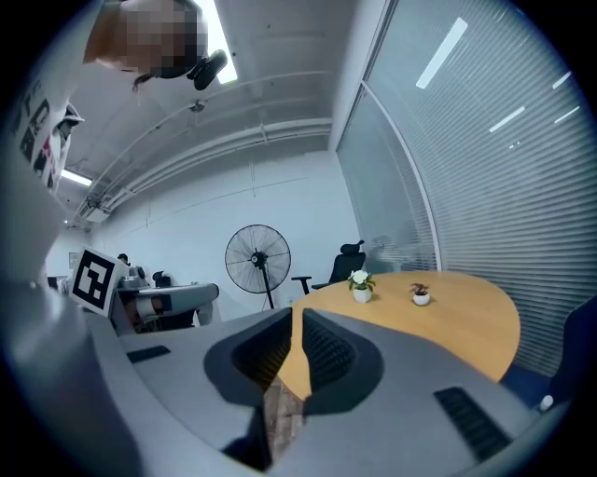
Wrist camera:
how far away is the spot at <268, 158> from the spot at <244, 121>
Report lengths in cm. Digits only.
87
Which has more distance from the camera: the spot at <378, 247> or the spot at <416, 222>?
spot at <378, 247>
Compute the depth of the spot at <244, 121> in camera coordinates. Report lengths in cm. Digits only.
196
